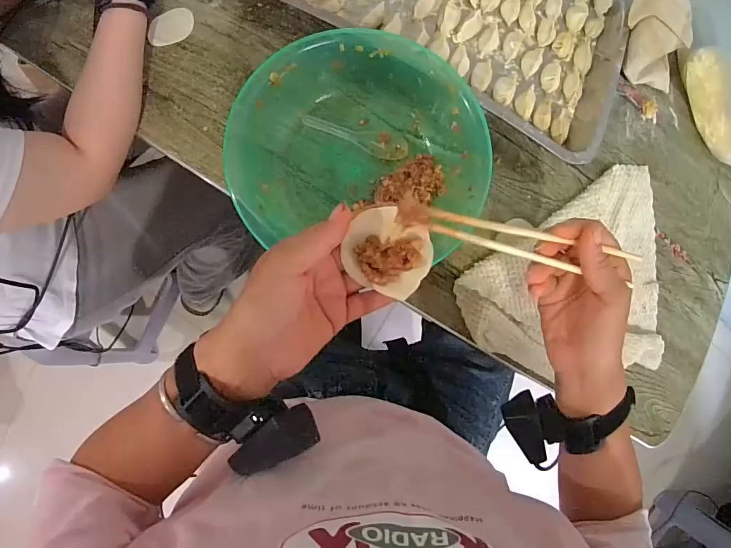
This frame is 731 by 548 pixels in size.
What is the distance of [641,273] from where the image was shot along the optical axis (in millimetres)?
456

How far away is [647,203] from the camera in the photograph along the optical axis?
1.529 feet

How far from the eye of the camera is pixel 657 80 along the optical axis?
0.46m

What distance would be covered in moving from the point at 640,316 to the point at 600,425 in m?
0.24

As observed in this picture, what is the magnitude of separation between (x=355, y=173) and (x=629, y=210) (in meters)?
0.34

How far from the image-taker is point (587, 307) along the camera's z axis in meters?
0.29

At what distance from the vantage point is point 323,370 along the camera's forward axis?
50.0 centimetres

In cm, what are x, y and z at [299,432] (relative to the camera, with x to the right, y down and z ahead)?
(-4.0, 10.3, 26.6)

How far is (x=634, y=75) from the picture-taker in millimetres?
452

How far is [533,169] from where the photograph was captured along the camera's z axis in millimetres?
450

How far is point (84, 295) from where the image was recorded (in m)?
0.53

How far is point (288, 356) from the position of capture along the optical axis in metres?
0.27

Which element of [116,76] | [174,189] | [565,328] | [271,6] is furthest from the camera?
[174,189]

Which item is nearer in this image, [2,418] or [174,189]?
[174,189]

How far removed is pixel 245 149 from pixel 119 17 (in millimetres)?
219

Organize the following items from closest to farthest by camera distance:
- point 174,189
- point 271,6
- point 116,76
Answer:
point 116,76 < point 271,6 < point 174,189

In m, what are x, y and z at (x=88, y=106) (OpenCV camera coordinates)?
(-0.282, -0.166, 0.352)

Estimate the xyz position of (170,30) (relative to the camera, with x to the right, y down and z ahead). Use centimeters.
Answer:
(-22.8, -28.6, 41.6)

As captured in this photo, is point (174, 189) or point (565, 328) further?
point (174, 189)

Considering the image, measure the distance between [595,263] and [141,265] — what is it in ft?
1.93

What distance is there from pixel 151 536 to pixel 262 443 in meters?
0.10

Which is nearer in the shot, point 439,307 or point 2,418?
point 439,307

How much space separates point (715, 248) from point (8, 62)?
104.8 centimetres
